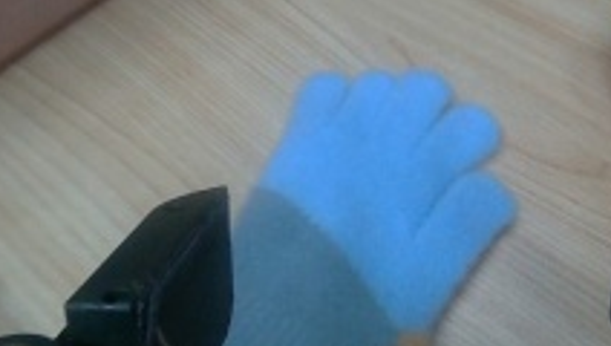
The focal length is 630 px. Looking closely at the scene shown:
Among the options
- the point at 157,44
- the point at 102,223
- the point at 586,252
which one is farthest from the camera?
the point at 157,44

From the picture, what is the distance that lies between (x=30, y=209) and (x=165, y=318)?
0.170 m

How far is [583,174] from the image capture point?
0.204m

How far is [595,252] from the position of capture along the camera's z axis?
0.187 m

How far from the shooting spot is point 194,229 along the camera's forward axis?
0.087 m

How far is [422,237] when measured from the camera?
0.188 m

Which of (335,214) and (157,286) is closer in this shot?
(157,286)

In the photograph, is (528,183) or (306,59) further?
(306,59)

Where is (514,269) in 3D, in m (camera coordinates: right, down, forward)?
(0.065, 0.030, 0.188)

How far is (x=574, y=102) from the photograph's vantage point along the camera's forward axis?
222 millimetres

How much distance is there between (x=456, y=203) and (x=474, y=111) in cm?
3.9

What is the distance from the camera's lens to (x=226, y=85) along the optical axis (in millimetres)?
248

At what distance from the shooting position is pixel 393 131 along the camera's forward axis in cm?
21.2

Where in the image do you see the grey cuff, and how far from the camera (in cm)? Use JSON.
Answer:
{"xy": [292, 327], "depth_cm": 17.3}

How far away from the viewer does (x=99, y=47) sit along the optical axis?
0.879 ft

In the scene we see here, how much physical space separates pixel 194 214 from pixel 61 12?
21.0cm

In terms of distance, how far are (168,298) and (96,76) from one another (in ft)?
0.663

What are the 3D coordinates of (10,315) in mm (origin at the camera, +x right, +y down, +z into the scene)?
(-92, 45, 203)
